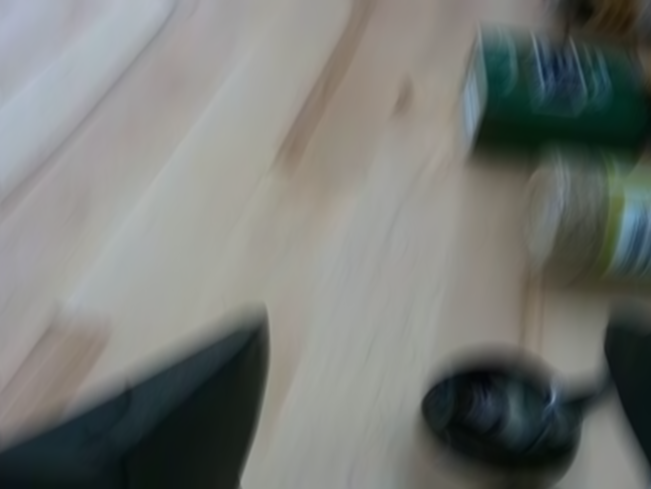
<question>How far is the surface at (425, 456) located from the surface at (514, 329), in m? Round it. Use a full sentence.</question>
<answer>The actual distance between the surface at (425, 456) and the surface at (514, 329) is close to 0.06 m.</answer>
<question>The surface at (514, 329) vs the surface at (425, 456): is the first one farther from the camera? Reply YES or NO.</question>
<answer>YES</answer>
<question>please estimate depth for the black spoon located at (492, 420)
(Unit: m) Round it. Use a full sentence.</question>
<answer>Looking through the camera, the black spoon located at (492, 420) is about 0.15 m away.</answer>
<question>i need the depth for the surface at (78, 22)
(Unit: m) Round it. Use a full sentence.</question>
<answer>Looking through the camera, the surface at (78, 22) is about 0.31 m away.</answer>
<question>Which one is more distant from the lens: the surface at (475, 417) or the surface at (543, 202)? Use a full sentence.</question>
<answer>Between the surface at (543, 202) and the surface at (475, 417), the one that lies farther from the camera is the surface at (543, 202).</answer>
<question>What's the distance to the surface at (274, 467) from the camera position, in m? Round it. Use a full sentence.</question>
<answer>From the lens, the surface at (274, 467) is about 0.17 m away.</answer>
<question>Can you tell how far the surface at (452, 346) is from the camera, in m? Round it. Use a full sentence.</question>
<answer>From where the picture was taken, the surface at (452, 346) is about 0.20 m away.</answer>
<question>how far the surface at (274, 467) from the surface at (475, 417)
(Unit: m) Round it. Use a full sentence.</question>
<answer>Measured in 3D, the distance from the surface at (274, 467) to the surface at (475, 417) is 0.06 m.</answer>
